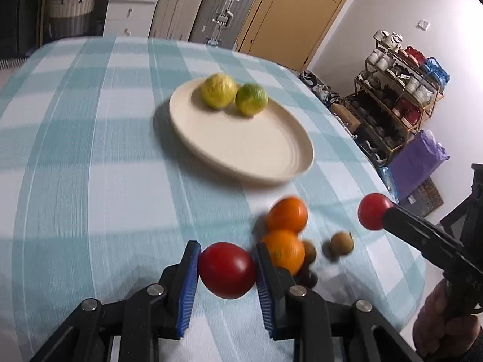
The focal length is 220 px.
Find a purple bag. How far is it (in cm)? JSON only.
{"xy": [417, 163], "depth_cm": 125.9}
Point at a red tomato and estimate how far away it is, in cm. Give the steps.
Pixel: (227, 270)
Endpoints: (201, 253), (252, 287)
Size in the image = sqrt((252 - 201)^2 + (287 - 253)^2) = 61 px
Real size: about 3.2 cm
Depth = focal length * real size / size in the image = 220 * 3.2 / 61 = 11.5 cm
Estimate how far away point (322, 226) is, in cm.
28.2
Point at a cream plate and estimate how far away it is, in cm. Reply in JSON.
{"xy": [251, 144], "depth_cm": 32.0}
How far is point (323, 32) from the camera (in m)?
2.137
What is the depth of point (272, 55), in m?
2.386
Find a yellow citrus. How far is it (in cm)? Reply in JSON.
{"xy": [219, 91], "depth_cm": 31.6}
